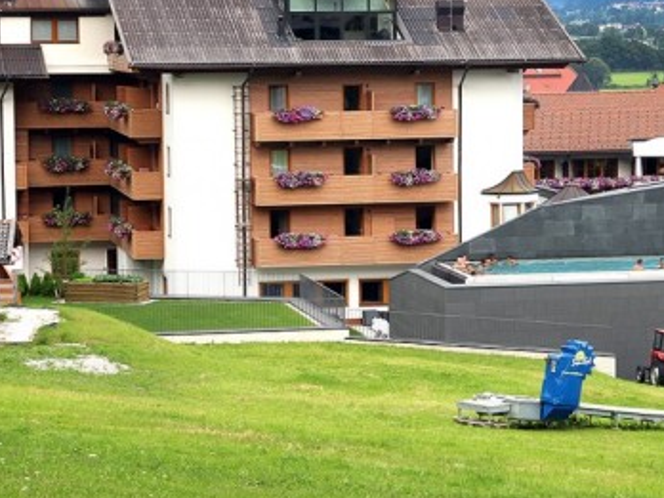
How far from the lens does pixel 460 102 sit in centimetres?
6695

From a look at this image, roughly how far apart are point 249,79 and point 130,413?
36.4 metres

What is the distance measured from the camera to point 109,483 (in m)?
22.9

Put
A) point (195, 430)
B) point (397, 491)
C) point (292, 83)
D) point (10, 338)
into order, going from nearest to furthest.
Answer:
point (397, 491) < point (195, 430) < point (10, 338) < point (292, 83)

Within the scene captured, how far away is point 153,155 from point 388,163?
8.41 meters

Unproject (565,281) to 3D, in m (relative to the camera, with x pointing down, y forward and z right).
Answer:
(0.87, 52.43, 6.25)

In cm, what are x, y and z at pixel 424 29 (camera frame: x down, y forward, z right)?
(-747, 6671, 314)

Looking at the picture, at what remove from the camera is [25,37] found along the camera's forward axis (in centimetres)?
7093

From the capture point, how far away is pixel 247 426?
28.9 meters

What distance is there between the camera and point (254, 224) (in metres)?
65.6

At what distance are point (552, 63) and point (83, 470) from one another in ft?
144

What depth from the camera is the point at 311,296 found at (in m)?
61.6

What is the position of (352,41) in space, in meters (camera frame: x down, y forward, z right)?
(-6.97, 65.85, 0.67)

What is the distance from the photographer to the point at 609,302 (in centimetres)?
5228

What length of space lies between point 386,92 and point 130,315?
634 inches

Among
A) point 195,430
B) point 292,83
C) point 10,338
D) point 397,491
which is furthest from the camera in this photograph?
point 292,83

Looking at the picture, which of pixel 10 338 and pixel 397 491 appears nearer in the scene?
pixel 397 491

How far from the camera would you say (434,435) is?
1163 inches

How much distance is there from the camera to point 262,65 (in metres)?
64.1

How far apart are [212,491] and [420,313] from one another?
3123 centimetres

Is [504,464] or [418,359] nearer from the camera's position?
[504,464]

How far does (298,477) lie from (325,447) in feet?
10.0

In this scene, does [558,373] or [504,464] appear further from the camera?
[558,373]
